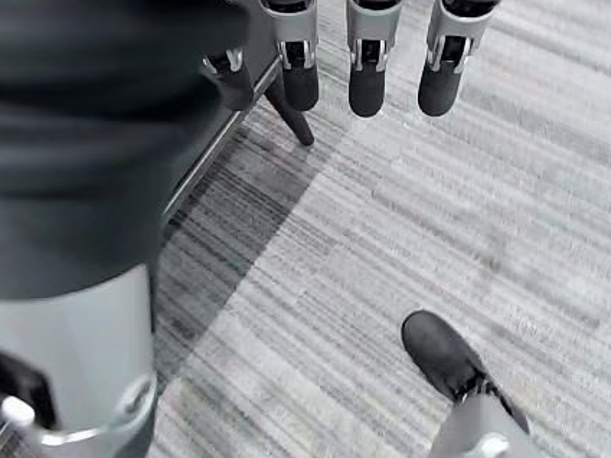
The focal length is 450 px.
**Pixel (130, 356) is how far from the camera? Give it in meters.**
0.084 m

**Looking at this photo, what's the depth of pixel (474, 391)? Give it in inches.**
19.8 in

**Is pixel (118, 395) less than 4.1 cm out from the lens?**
no

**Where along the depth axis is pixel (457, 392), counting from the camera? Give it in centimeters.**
52.2 cm

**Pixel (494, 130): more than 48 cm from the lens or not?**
yes

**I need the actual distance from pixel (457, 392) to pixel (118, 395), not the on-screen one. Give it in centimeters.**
50.9 cm

